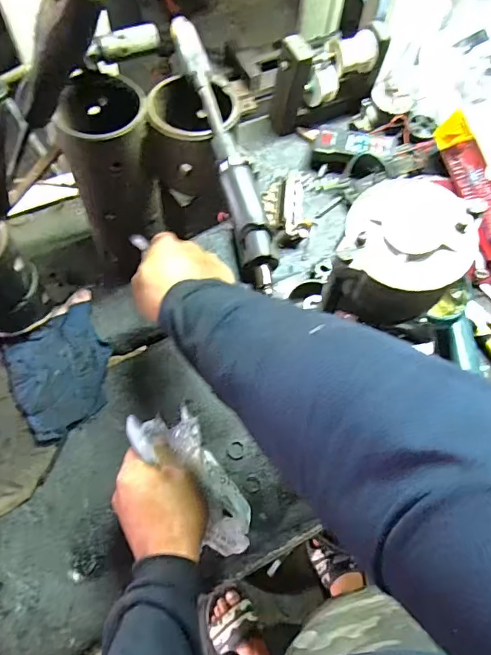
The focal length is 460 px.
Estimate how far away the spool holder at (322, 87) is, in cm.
68.0
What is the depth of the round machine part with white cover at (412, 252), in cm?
29.7
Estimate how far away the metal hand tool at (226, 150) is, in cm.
40.4
